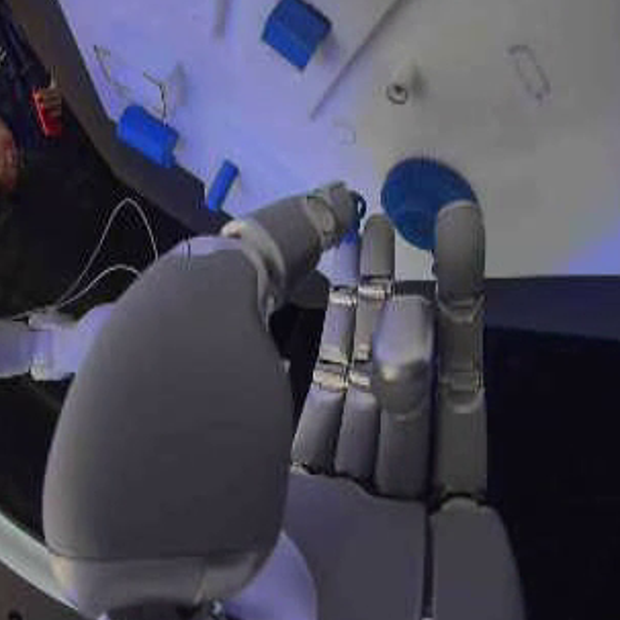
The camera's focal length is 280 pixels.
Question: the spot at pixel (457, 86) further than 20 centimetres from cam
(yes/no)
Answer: No.

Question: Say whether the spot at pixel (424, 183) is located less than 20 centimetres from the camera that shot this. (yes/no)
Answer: Yes.

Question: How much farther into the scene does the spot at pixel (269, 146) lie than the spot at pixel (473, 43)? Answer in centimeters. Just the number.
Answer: 12.1

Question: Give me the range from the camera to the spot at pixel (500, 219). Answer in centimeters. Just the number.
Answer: 13.8

